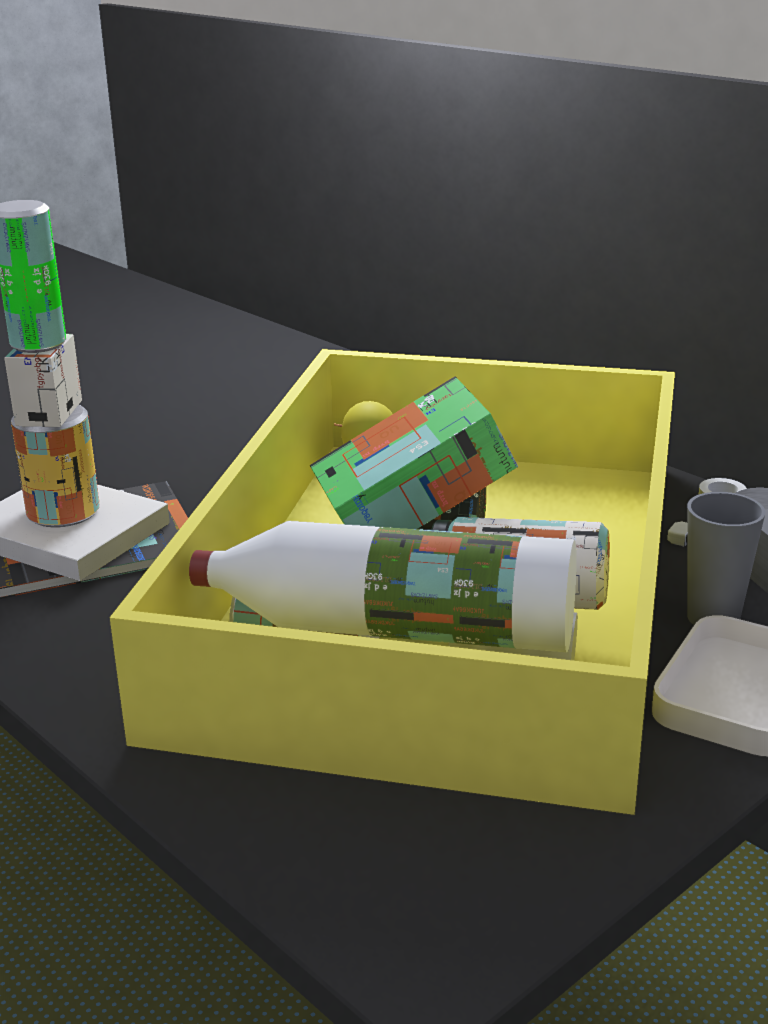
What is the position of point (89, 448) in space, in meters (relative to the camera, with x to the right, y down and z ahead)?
(-0.293, -0.063, 1.283)

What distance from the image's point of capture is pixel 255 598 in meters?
1.031

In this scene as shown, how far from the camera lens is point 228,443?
1556 mm

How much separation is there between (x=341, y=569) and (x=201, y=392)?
760 millimetres

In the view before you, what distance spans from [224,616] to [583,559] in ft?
1.118

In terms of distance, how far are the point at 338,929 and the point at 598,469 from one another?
748mm

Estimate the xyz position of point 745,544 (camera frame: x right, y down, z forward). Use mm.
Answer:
(313, 28, 1118)

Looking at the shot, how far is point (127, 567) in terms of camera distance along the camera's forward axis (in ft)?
4.191

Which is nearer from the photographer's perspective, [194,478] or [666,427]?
[666,427]

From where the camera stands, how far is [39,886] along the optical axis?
6.048 ft

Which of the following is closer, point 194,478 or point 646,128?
point 194,478

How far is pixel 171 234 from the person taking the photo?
99.00 inches

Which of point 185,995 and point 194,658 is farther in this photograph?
point 185,995

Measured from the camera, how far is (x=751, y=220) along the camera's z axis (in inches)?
61.57

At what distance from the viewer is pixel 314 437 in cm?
144.9

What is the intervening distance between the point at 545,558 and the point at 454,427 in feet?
0.758

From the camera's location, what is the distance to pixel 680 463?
176.6cm

